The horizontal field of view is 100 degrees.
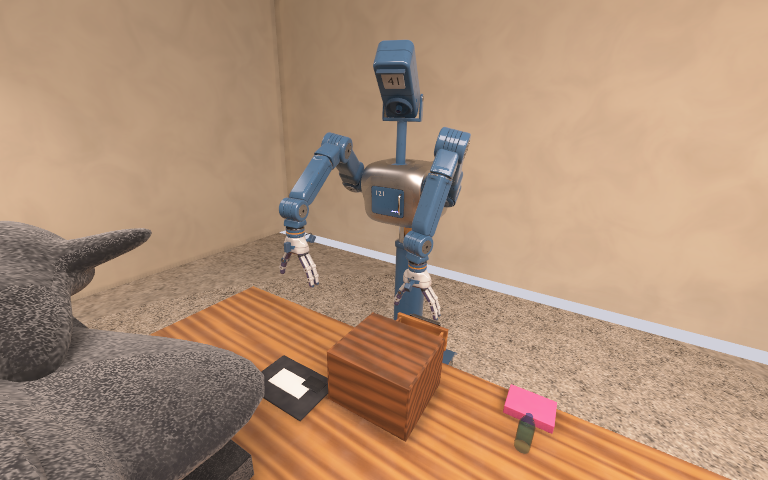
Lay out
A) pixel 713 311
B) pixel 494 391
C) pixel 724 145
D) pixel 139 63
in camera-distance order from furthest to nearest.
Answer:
pixel 139 63
pixel 713 311
pixel 724 145
pixel 494 391

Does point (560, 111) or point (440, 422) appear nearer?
point (440, 422)

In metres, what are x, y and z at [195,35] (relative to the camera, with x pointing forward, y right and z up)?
(3.033, -1.773, 1.923)

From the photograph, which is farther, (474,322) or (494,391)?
(474,322)

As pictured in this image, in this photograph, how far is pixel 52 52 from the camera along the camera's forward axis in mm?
2271

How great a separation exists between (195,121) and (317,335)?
301.7 cm

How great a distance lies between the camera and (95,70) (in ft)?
8.147

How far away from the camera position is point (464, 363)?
2.104 metres

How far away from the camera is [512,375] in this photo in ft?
6.615

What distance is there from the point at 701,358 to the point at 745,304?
54.0 centimetres

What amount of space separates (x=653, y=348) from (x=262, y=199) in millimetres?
4094

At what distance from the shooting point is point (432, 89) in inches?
119.02

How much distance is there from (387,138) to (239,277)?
6.731ft

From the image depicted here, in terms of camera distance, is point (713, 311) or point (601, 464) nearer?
point (601, 464)

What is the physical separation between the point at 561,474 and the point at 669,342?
2412mm

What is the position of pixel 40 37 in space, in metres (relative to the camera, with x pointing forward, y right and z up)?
(2.209, -2.353, 1.387)

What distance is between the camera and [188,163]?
3.212 meters

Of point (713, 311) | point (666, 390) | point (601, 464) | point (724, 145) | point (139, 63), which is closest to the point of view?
point (601, 464)

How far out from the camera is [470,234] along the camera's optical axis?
3.226 metres

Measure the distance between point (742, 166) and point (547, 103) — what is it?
1.302 meters

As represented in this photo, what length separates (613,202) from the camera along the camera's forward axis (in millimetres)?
2546

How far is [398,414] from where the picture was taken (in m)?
0.758

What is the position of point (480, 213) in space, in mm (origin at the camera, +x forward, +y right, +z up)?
(3115, 932, 256)
